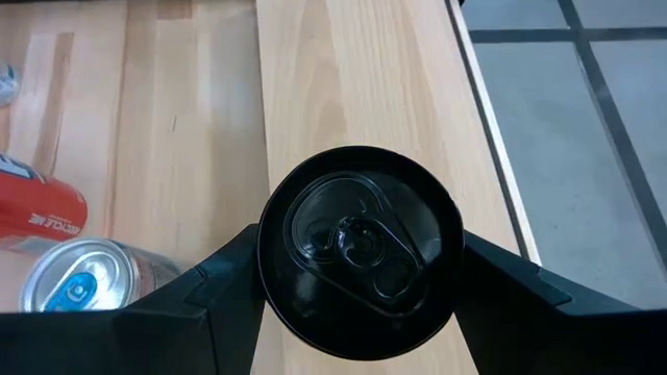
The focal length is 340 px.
Work out whether the surface at 414,278 or the surface at 614,115 is the more distant one. surface at 614,115
Pick the nearer of the surface at 226,50 and the surface at 426,256. surface at 426,256
Could you work out the distance between the surface at 642,33 and the surface at 613,251 (inches)? 42.5
